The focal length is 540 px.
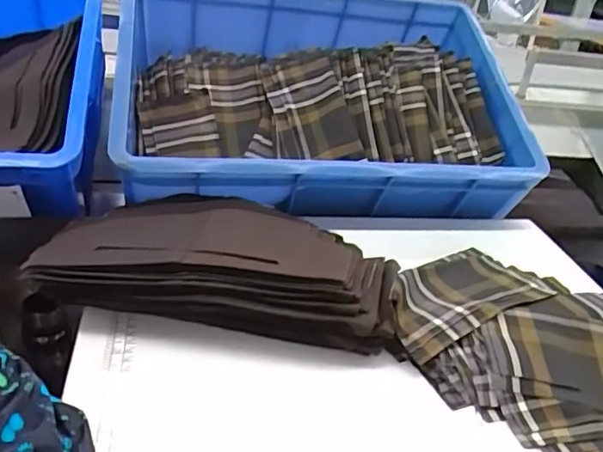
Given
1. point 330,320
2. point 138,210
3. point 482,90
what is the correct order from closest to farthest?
point 330,320 → point 138,210 → point 482,90

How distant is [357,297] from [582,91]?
0.900 m

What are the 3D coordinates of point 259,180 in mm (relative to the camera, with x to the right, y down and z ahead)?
(-48, -52, 623)

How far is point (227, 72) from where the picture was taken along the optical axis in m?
0.757

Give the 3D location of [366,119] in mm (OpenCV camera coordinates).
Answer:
(83, -137, 699)

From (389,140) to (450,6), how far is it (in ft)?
1.016

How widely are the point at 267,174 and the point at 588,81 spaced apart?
0.838 metres

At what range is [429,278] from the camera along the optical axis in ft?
1.728

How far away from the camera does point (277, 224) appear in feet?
1.878

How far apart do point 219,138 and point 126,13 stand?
0.648ft

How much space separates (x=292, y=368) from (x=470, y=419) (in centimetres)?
14.9

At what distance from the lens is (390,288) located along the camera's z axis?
1.594ft

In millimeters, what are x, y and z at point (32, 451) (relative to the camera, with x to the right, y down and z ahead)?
(-135, 114, 273)

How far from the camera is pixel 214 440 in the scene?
0.482 m

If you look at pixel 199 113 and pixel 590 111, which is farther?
pixel 590 111

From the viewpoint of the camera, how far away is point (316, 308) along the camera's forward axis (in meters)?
0.447

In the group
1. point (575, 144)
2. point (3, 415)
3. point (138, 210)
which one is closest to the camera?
point (3, 415)

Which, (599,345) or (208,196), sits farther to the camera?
(208,196)

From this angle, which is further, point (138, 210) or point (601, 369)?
point (138, 210)

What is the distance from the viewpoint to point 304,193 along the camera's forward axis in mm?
653

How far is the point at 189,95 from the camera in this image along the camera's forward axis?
0.713 m

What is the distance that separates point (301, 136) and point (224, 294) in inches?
12.61

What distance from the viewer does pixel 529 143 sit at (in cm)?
70.8
